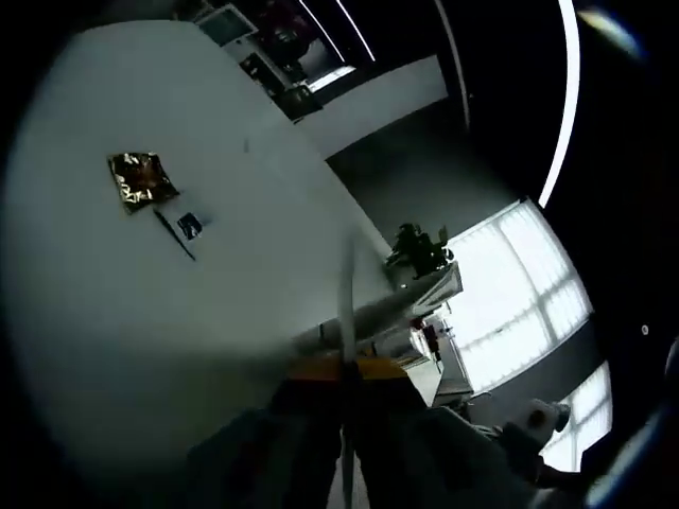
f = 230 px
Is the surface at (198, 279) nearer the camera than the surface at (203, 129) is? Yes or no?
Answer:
Yes.
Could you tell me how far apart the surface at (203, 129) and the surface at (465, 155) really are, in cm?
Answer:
Around 339.9 cm.
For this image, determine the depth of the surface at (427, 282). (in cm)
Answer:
Around 19.3 cm.
